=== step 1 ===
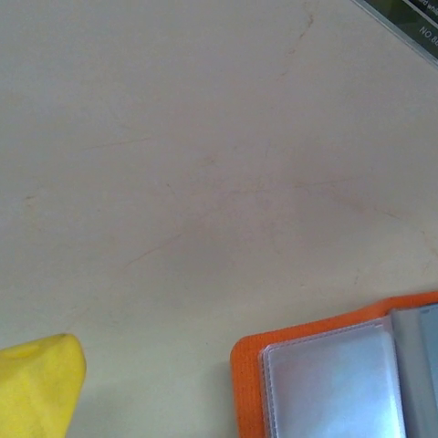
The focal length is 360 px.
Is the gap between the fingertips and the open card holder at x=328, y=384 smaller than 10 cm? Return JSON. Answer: {"estimate": true}
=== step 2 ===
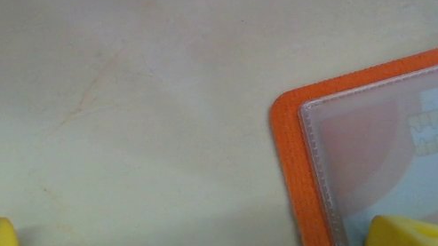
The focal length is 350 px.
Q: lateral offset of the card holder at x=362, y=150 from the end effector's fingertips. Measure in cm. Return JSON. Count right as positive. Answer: {"right_cm": 4.9}
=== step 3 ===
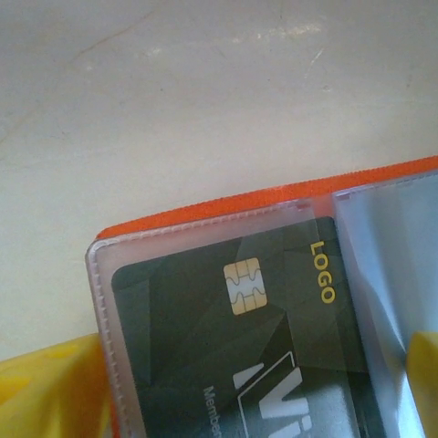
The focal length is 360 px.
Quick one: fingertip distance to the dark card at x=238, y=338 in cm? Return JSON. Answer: {"estimate_cm": 1.4}
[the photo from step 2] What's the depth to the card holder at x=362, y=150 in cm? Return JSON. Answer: {"estimate_cm": 9.8}
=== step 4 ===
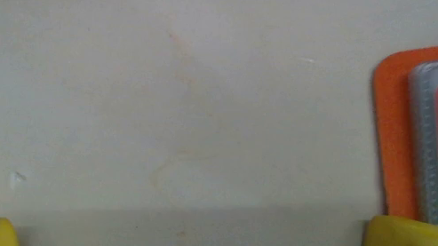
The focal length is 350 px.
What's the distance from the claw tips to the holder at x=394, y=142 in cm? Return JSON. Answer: {"estimate_cm": 6.0}
